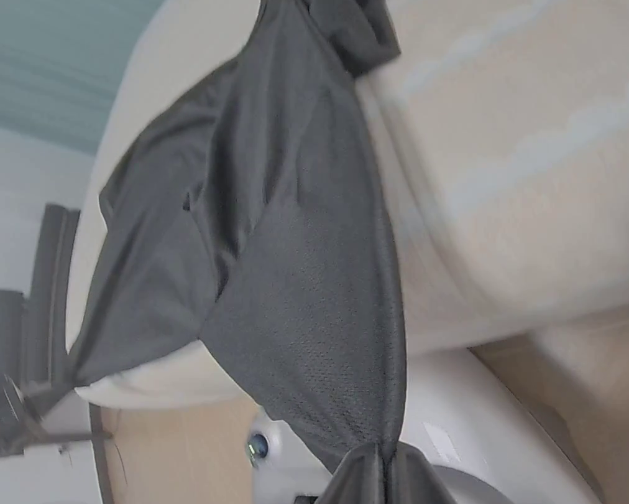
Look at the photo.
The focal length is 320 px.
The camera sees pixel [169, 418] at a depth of 118 centimeters.
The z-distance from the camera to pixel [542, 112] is 11 centimeters.
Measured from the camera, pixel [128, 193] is 46 centimeters away.
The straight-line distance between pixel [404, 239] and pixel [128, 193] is 46 centimeters.
